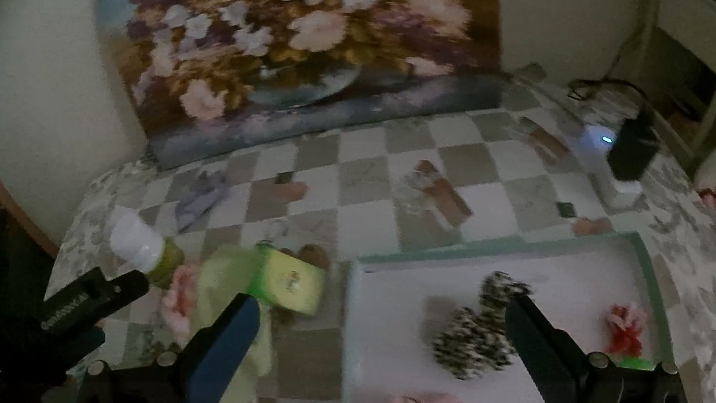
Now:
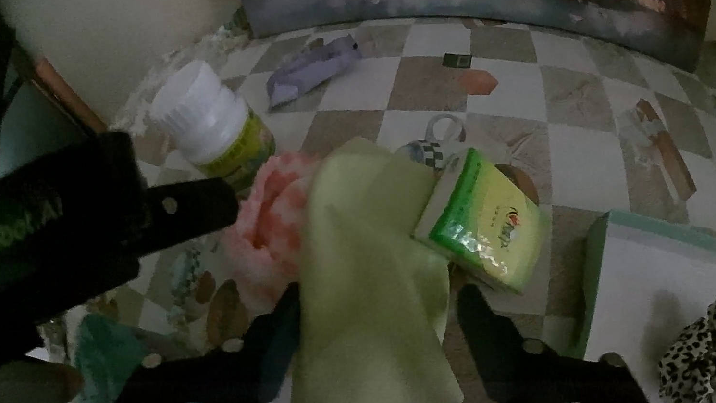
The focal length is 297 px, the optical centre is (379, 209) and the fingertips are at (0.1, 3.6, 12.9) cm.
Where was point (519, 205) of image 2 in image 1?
[299, 268]
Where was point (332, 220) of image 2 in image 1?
[208, 293]
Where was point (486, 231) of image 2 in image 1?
[277, 287]
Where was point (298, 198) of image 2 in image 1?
[194, 285]
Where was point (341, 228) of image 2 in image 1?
[213, 296]
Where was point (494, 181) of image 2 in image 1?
[278, 259]
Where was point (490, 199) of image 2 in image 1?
[277, 269]
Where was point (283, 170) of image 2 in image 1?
[187, 272]
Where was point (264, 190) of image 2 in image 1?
[179, 284]
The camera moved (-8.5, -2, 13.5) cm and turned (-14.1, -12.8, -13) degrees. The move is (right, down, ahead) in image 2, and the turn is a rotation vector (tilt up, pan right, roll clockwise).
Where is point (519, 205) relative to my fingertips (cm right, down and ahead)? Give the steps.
Match in image 1: (299, 268)
Lens distortion: too large to triangulate
Depth ≈ 13.4 cm
Right of the camera ≈ 6.9 cm
Down from the camera ≈ -0.2 cm
Offset = (right, down, depth) - fingertips = (6.9, -0.2, 13.4) - (0.1, 3.6, 12.9) = (6.8, -3.8, 0.5) cm
Is that point where the fingertips would close? no
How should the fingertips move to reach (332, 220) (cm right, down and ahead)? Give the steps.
Match in image 1: (208, 293)
Lens distortion: too large to triangulate
Depth ≈ 13.3 cm
Right of the camera = (x - centre x) * depth / focal length = (332 - 379) * 13.3 / 297 = -2.1 cm
Down from the camera = (y - centre y) * depth / focal length = (220 - 209) * 13.3 / 297 = 0.5 cm
Offset = (right, down, depth) - fingertips = (-2.1, 0.5, 13.3) - (0.1, 3.6, 12.9) = (-2.2, -3.1, 0.4) cm
Is that point where the fingertips would close? no
